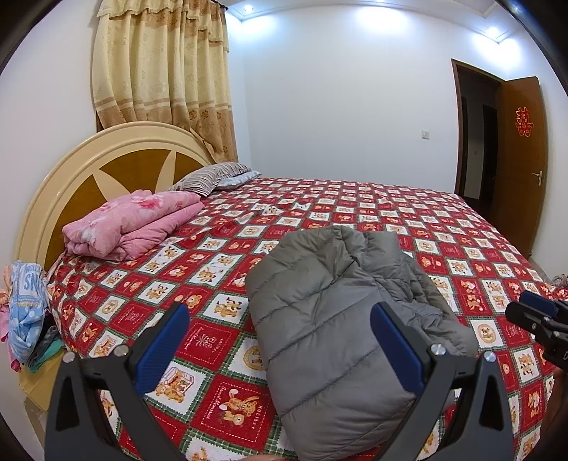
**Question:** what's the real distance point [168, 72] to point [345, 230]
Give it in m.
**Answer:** 1.613 m.

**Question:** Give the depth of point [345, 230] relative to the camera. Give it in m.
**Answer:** 0.359 m.

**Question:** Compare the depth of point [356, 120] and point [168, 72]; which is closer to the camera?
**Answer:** Point [168, 72].

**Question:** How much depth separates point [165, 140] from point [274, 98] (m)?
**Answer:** 0.861 m.

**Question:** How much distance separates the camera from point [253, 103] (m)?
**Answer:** 2.138 m.

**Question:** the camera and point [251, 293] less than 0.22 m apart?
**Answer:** No.

